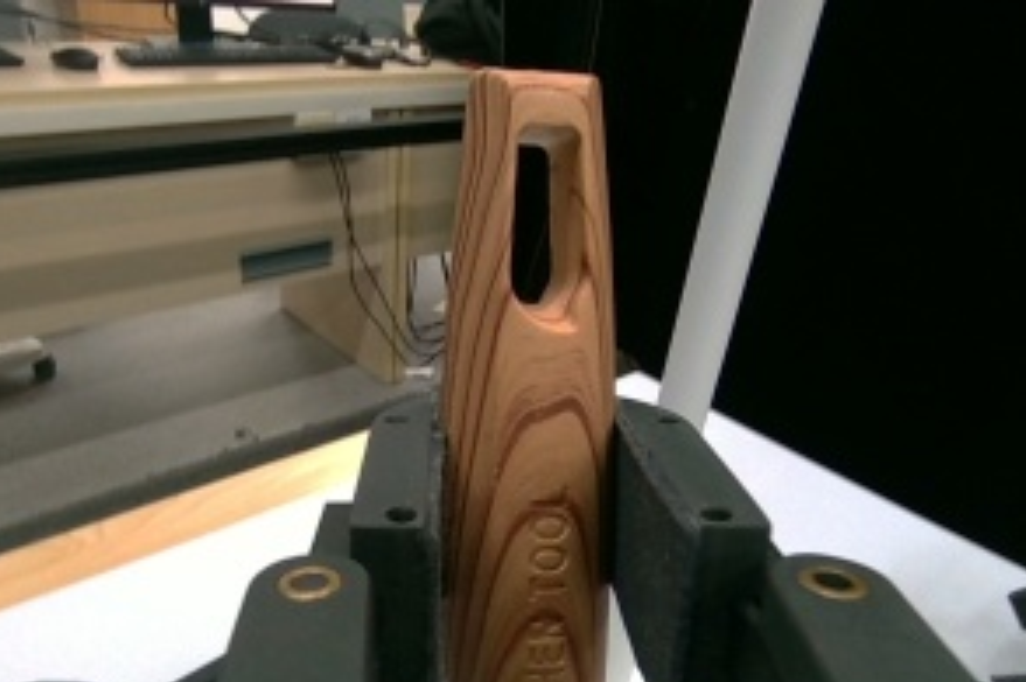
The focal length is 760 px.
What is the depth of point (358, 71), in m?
1.589
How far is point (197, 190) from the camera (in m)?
1.460
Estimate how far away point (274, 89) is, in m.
1.419
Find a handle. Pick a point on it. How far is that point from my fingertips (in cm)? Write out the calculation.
Where the fingertips would meet: pixel (509, 470), depth ≈ 11.4 cm
Handle: pixel (527, 435), depth ≈ 9.2 cm
Forward = object depth − fingertip depth = 9.2 − 11.4 = -2.2 cm
Right of the fingertips ≈ 0.0 cm
Down from the fingertips ≈ -0.6 cm
Distance = √(forward² + right² + down²) = √((-2.2)² + 0.0² + (-0.6)²) = 2.3 cm
